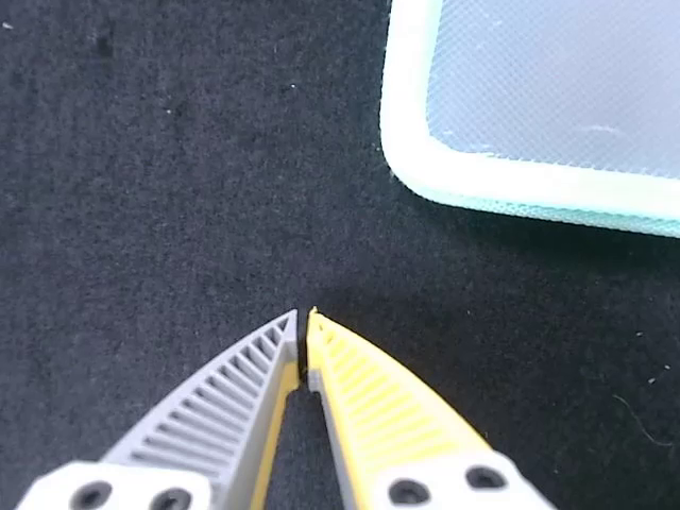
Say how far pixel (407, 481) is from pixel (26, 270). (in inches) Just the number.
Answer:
5.0
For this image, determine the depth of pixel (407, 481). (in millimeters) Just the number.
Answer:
72
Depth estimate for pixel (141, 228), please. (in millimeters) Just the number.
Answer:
143
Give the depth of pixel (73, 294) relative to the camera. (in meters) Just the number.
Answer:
0.141
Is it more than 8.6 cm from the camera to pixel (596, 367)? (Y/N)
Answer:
Y
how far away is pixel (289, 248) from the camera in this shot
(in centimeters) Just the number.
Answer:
14.1
